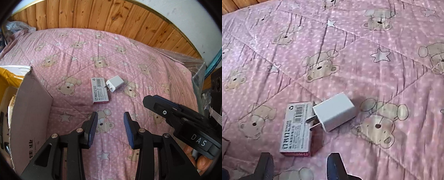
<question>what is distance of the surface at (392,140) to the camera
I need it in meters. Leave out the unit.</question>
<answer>0.217</answer>
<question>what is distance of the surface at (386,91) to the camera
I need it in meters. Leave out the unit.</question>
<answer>0.256</answer>
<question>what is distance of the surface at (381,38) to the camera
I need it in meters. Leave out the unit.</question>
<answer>0.310</answer>
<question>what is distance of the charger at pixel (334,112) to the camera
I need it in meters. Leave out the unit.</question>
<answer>0.238</answer>
